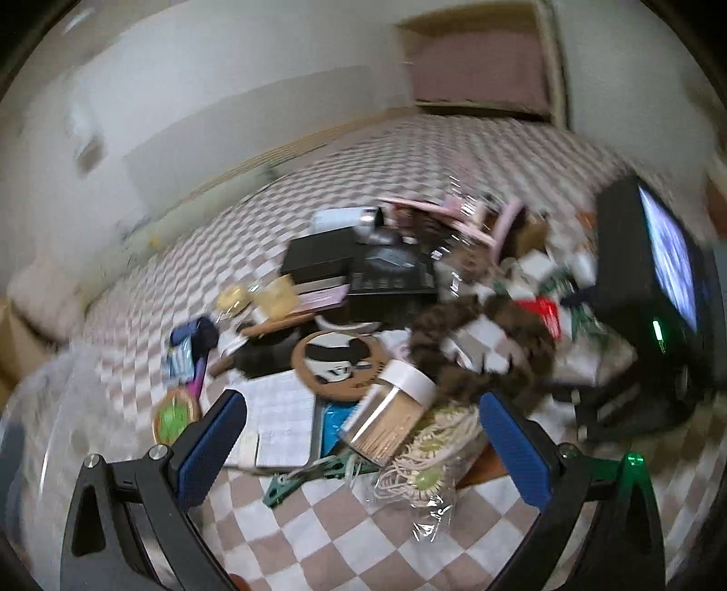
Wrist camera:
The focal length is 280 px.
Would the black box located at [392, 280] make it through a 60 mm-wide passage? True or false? false
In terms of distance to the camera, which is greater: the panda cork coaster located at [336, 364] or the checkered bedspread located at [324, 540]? the panda cork coaster
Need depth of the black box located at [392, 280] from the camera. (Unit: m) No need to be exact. ~0.30 m
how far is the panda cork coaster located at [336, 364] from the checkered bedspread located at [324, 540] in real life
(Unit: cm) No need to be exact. ~17 cm
